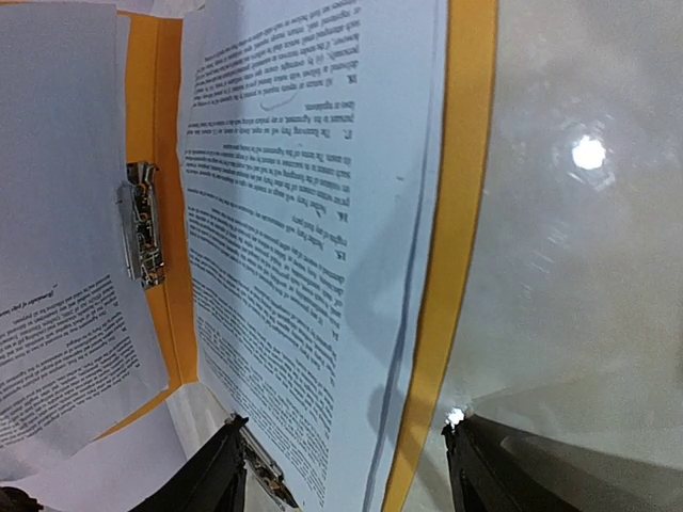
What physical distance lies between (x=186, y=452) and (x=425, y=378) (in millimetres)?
772

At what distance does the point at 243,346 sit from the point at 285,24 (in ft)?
0.548

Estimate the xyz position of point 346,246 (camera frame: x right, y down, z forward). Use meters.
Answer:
(0.001, -0.003, 0.117)

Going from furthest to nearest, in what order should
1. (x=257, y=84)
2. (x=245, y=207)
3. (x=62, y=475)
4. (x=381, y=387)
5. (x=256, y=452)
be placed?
(x=62, y=475)
(x=256, y=452)
(x=245, y=207)
(x=257, y=84)
(x=381, y=387)

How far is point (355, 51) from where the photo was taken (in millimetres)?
98

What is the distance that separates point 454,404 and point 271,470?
6.82 inches

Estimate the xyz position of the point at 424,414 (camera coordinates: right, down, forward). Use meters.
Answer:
(0.025, 0.049, 0.103)

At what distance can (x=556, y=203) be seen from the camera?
6.6cm

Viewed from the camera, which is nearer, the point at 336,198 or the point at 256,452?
the point at 336,198

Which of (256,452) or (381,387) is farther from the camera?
(256,452)

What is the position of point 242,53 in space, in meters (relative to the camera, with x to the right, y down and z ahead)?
(-0.047, -0.094, 0.148)

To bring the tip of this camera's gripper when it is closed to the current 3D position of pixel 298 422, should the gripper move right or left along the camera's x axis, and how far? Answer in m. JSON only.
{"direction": "left", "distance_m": 0.023}

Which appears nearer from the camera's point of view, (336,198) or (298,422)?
(336,198)

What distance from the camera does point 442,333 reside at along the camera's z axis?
9.4cm

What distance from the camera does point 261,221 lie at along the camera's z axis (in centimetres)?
15.6

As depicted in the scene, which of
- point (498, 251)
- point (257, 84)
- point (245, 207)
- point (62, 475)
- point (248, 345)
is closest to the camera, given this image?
point (498, 251)

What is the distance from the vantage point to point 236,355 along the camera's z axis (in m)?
0.213

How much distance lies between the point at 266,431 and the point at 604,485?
0.186m

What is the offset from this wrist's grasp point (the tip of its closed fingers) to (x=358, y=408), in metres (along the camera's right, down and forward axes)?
(0.004, 0.004, 0.033)

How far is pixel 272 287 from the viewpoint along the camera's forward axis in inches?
6.28

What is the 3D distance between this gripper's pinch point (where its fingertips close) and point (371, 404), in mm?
29

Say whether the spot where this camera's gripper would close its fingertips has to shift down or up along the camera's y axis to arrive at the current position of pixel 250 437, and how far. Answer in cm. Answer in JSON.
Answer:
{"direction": "down", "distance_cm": 7.6}

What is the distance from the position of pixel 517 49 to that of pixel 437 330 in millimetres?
73

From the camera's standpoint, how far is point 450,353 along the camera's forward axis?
0.093 metres

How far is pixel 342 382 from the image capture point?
5.17 inches

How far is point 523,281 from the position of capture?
0.246 feet
